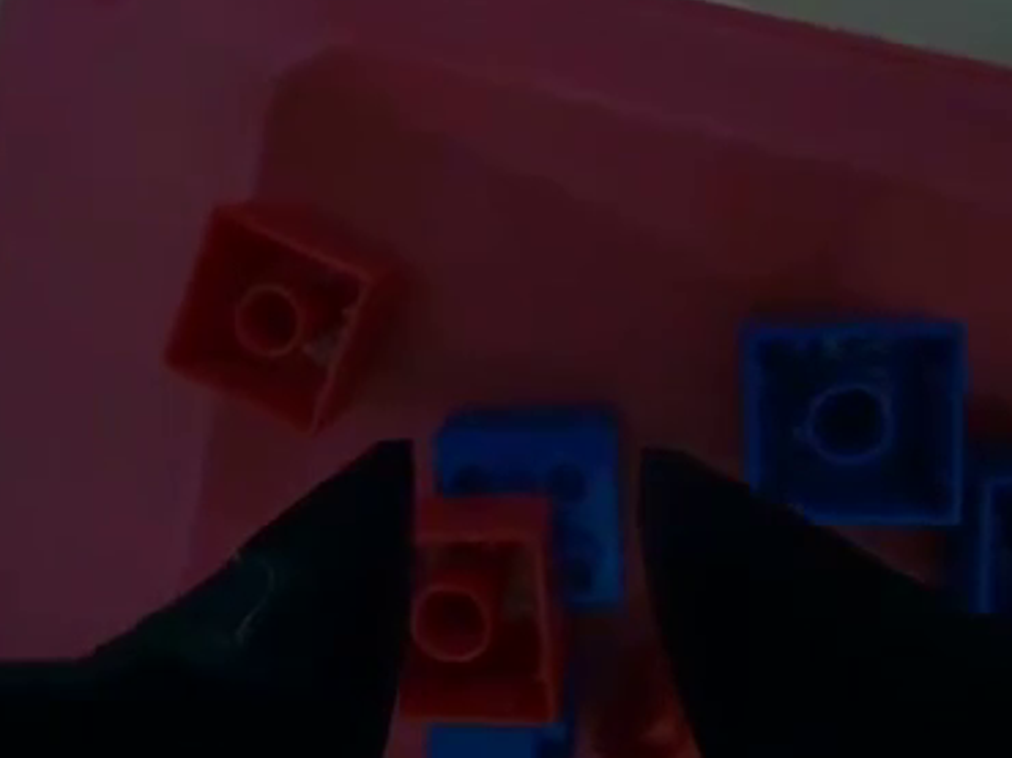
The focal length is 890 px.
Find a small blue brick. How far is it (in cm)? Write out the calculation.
Position in the image: (854, 384)
Edge pixels: (745, 422), (964, 422)
Span in pixels = 964 - 745 = 219 px
Physical span ≈ 3.2 cm
Distance = focal length * physical span / span in pixels = 890 * 3.2 / 219 = 13.0 cm
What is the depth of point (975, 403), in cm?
15.6
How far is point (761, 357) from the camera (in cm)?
14.3
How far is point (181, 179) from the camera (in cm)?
18.2
